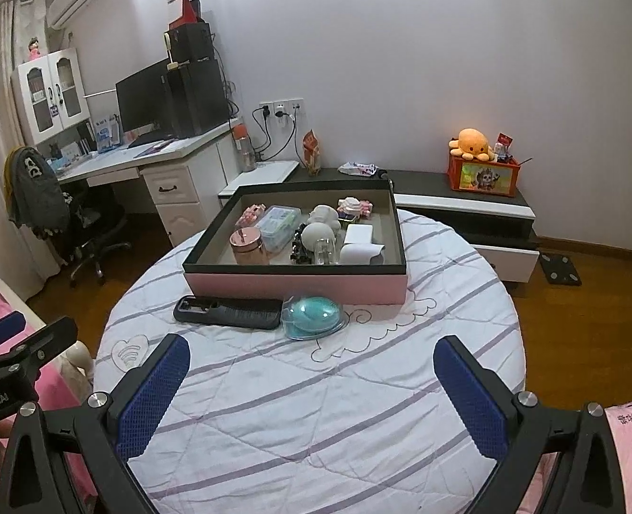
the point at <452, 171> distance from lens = 124.0 cm.
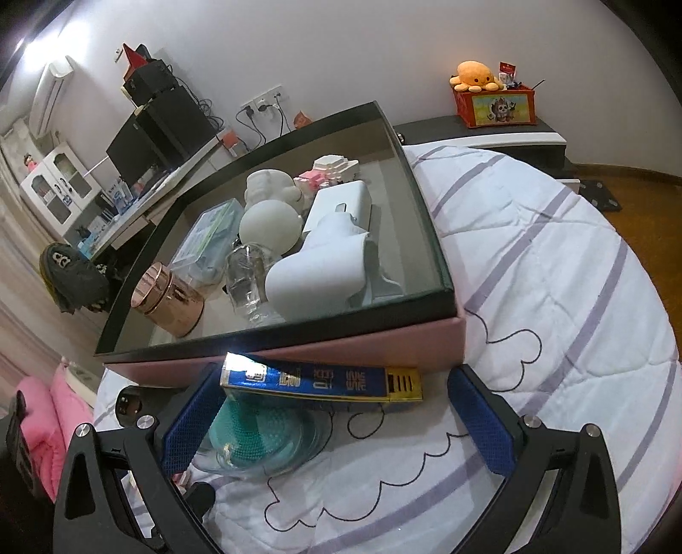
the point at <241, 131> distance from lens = 113.6 cm.
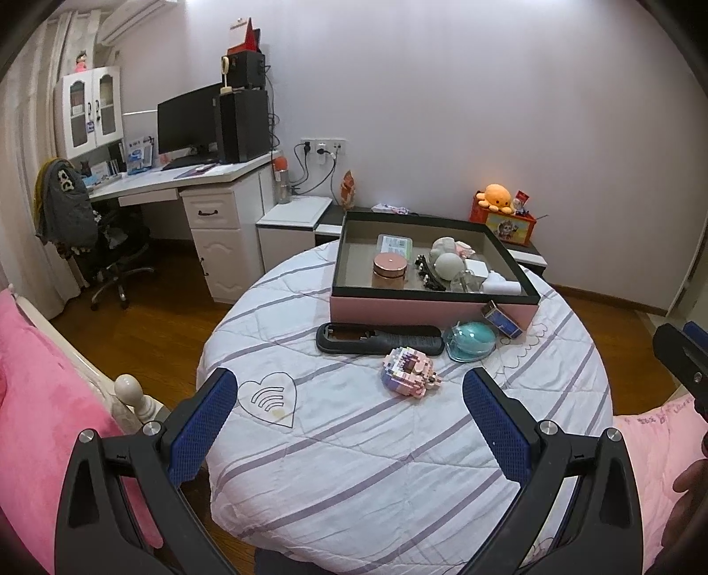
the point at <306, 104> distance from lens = 120.9 cm.
